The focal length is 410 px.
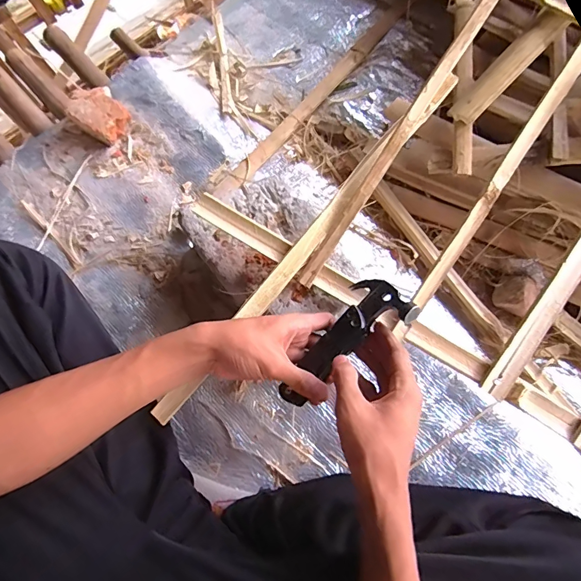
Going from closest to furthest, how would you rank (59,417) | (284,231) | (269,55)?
(59,417) < (284,231) < (269,55)

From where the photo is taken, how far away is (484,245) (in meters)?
0.579

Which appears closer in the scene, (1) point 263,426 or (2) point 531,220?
(1) point 263,426

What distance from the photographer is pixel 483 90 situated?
0.531 meters

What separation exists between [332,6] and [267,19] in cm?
12.6

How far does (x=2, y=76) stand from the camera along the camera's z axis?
734mm

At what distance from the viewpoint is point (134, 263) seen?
0.593 metres

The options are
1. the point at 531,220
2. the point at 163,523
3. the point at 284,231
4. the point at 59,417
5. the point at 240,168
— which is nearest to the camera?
the point at 59,417

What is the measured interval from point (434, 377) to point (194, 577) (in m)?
0.350

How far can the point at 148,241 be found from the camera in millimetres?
605

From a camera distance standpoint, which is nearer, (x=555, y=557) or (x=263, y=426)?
(x=555, y=557)

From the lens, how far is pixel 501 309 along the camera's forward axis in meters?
0.569

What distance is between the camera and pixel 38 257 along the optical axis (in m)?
0.445

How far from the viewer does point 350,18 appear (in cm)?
77.1

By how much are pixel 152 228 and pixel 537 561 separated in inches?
23.32

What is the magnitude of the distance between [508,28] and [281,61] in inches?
14.40

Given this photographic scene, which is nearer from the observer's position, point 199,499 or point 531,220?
point 199,499

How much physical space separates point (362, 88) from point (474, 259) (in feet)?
1.204

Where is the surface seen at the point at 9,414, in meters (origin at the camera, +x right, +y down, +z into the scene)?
(-0.227, 0.100, 0.323)

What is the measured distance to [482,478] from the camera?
47.7 centimetres

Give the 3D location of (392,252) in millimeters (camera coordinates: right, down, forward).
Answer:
(149, -56, 598)

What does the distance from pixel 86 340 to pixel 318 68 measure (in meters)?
0.609

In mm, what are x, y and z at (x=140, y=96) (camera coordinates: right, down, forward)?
(-257, -332, 697)
